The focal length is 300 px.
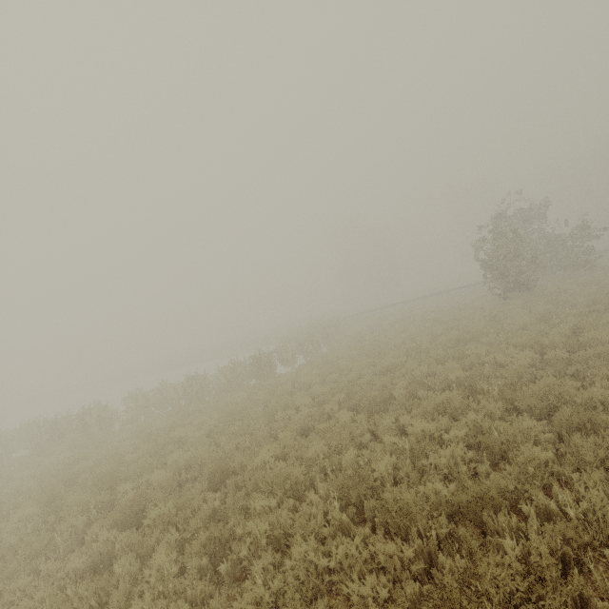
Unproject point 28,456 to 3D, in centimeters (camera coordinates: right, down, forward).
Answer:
(-1322, 726, 1456)

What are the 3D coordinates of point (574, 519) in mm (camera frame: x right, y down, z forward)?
(3400, 2705, 3838)

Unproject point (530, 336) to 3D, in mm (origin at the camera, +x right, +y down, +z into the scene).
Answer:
(8460, 1193, 11398)

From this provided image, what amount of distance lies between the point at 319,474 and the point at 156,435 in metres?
8.80

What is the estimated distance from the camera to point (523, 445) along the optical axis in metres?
5.52

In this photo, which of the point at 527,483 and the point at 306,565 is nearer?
the point at 306,565

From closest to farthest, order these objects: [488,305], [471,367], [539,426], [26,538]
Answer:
[539,426]
[26,538]
[471,367]
[488,305]

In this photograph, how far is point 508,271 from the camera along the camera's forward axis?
62.6ft

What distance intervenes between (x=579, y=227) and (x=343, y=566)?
26.4 metres

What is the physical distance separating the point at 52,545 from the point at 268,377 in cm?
1075

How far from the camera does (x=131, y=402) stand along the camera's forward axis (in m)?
17.7

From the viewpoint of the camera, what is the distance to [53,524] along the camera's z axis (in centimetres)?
785

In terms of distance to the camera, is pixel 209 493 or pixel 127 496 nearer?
pixel 209 493

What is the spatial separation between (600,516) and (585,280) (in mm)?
20210

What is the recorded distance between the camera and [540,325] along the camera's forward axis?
11523mm

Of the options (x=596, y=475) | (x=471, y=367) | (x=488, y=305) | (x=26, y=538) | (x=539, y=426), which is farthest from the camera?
(x=488, y=305)

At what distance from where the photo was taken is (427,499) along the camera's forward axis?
16.3 feet

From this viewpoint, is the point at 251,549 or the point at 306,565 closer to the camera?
the point at 306,565

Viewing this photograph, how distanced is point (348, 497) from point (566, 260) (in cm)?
2516

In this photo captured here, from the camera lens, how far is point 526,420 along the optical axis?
6023 millimetres

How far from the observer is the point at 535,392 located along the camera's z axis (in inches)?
270

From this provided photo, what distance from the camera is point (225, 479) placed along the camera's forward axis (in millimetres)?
7570
